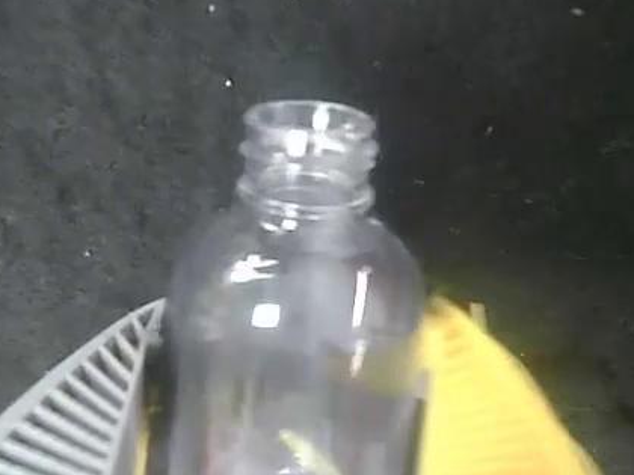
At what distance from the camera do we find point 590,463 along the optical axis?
0.155 meters

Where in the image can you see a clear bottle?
(295, 324)

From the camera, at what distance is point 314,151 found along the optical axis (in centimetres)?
10.8

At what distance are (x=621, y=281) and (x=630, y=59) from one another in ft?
0.141

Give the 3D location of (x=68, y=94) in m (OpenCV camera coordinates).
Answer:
(-0.049, -0.028, 0.132)

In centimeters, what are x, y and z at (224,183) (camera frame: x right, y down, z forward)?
(-1.9, -1.1, 13.7)

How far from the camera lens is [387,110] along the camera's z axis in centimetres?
13.2

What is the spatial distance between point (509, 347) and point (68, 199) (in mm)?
97

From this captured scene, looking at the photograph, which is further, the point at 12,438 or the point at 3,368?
the point at 3,368

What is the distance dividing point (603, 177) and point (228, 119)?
0.238ft

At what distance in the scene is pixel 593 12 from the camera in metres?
0.128

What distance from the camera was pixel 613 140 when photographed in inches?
5.26

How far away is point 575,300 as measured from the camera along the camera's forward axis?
0.144 m

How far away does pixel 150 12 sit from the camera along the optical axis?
127 mm

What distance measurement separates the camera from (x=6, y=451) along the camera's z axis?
8.7 cm

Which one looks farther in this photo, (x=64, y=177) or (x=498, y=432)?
(x=64, y=177)

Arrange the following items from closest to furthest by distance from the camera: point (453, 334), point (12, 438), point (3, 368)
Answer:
point (12, 438) → point (453, 334) → point (3, 368)

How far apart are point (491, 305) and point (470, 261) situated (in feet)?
0.035
